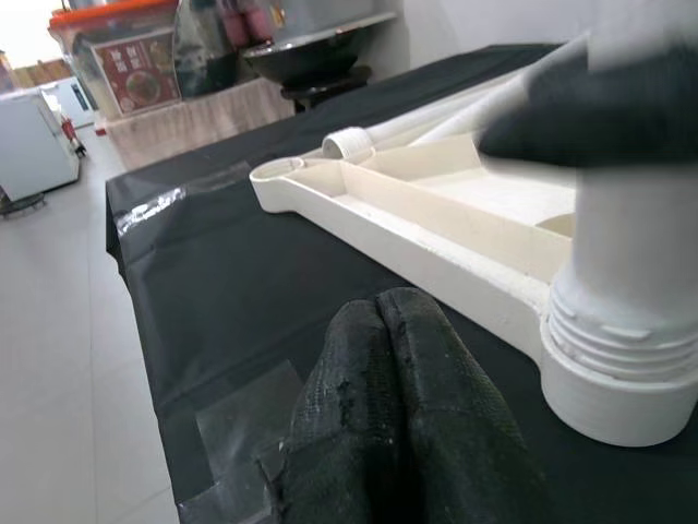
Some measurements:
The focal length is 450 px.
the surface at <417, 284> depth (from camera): 26.3 cm
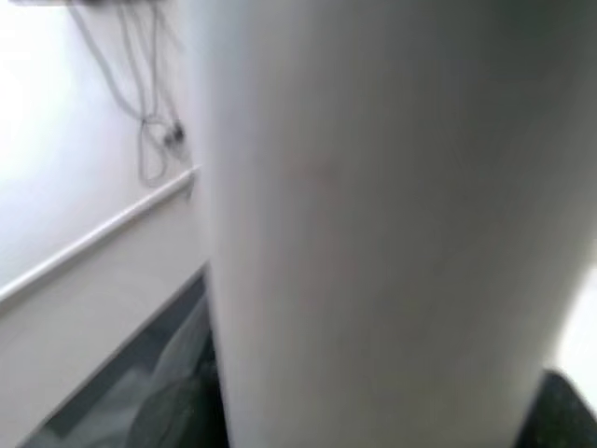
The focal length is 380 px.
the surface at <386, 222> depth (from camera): 4.6 cm
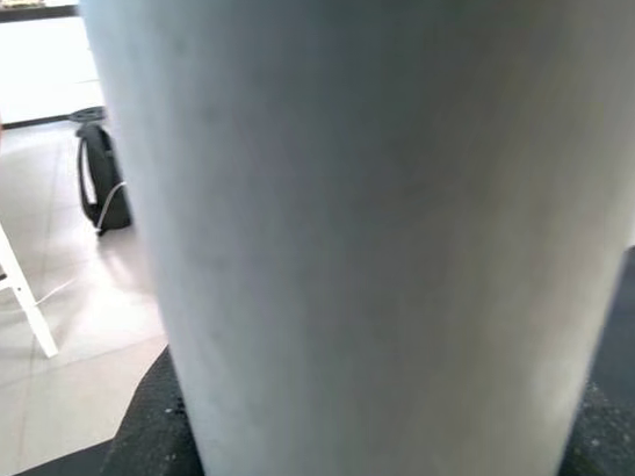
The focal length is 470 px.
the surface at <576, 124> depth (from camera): 4.3 cm
